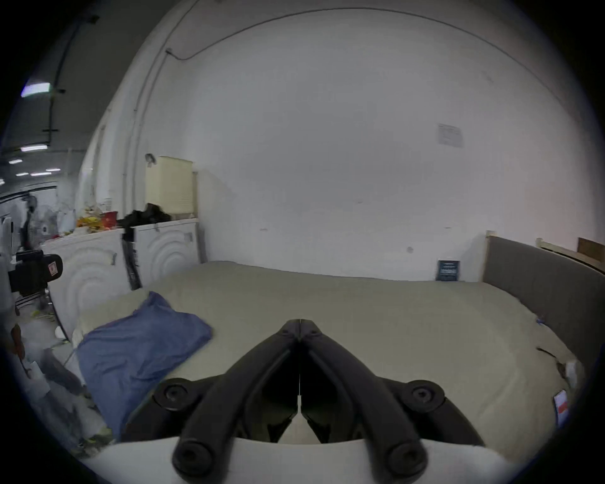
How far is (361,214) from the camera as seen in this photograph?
105.9 cm

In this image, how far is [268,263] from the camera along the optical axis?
129.3 centimetres

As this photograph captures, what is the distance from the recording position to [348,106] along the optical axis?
0.953 meters

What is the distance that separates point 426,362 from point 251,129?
1624 mm

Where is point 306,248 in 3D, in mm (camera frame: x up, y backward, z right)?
(-38, -1190, 23)

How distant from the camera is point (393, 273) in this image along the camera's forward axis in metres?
1.049

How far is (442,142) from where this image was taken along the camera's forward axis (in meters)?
0.820

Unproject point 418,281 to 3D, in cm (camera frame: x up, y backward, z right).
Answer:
(-24.3, -94.0, 71.3)

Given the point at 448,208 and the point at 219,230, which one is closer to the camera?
the point at 448,208

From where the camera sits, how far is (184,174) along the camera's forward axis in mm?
1185

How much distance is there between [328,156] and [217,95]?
1292 millimetres

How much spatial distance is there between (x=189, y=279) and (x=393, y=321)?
1.067 m

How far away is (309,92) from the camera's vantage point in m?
0.996

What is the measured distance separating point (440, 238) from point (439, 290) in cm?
35.4

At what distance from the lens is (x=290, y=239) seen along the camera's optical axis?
1213 millimetres

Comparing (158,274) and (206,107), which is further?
(206,107)

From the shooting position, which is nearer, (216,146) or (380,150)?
(380,150)

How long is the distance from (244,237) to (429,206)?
4.290 feet

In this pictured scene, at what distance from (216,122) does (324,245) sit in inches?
55.53

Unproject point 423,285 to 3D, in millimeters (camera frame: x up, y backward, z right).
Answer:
(-252, -867, 696)

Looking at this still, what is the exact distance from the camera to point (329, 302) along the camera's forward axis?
747mm
